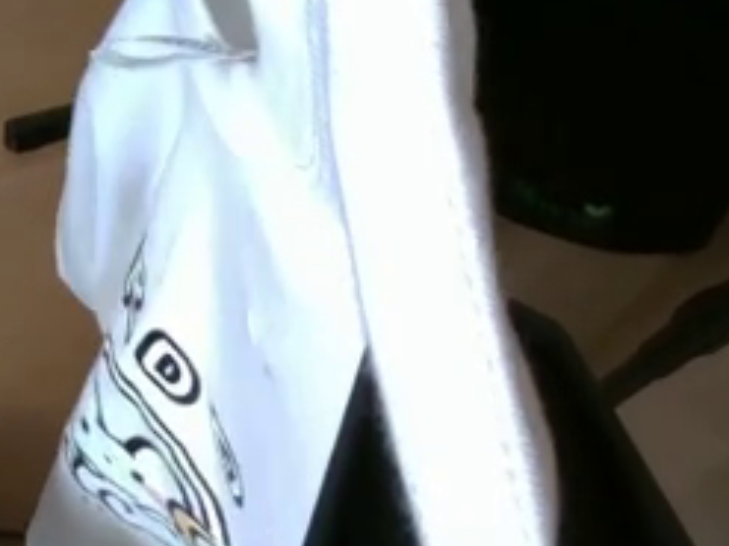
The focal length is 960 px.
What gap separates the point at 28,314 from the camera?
118.4 centimetres

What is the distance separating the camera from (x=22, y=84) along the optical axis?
1306 mm

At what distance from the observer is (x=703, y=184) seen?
68.2 cm

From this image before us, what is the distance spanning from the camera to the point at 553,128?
2.366 feet

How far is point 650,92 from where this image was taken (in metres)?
0.661

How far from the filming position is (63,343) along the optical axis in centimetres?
118.2
